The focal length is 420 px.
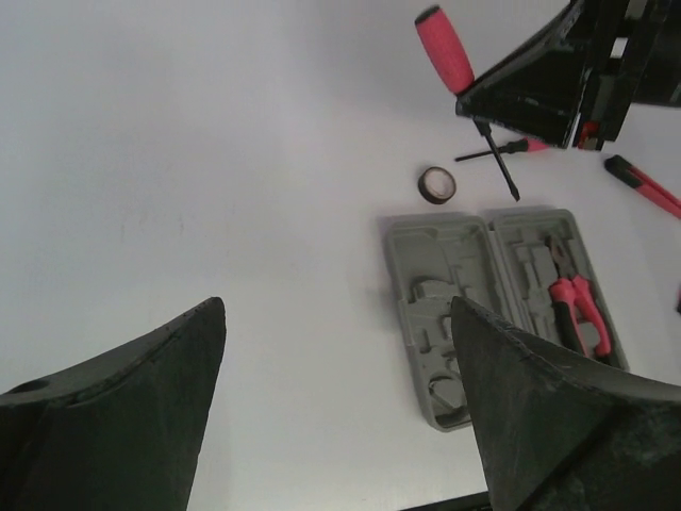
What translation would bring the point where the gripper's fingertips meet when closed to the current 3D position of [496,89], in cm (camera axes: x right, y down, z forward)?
(10.1, -12.6, 11.6)

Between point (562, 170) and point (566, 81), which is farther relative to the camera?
point (562, 170)

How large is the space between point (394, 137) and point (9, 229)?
38.0 cm

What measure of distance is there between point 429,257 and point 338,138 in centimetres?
16.2

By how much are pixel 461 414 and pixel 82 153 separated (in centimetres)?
42.2

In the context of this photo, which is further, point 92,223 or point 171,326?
point 92,223

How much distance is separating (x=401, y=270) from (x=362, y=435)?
0.161m

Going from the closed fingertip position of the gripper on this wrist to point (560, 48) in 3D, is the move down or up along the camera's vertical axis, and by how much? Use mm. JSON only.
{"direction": "up", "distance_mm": 132}

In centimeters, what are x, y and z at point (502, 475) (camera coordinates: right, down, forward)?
(4.0, 5.5, 10.3)

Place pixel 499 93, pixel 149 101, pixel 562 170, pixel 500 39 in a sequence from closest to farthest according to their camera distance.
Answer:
pixel 499 93, pixel 149 101, pixel 562 170, pixel 500 39

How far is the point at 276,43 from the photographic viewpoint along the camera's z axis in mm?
471

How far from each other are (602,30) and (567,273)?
0.322 m

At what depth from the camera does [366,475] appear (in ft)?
1.173

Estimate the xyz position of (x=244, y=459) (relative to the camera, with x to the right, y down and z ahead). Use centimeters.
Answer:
(-8.1, 16.5, 33.4)

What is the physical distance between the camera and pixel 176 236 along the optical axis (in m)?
0.372

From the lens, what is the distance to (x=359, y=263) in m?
0.418

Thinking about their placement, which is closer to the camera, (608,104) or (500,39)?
(608,104)

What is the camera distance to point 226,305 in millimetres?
367

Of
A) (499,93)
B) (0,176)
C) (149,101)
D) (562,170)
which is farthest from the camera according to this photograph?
(562,170)

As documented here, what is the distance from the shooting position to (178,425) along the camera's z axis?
10.5 centimetres

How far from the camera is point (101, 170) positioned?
37.1cm

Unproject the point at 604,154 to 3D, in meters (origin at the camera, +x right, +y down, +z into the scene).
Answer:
(0.371, -0.144, 0.581)

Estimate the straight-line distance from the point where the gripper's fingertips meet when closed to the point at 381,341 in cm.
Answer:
26.0

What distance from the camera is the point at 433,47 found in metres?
0.268

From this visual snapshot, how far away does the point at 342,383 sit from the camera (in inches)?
14.79

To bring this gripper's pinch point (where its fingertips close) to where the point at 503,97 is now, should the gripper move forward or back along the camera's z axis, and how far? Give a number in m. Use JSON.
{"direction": "forward", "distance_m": 0.116}

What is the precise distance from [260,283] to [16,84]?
11.24 inches
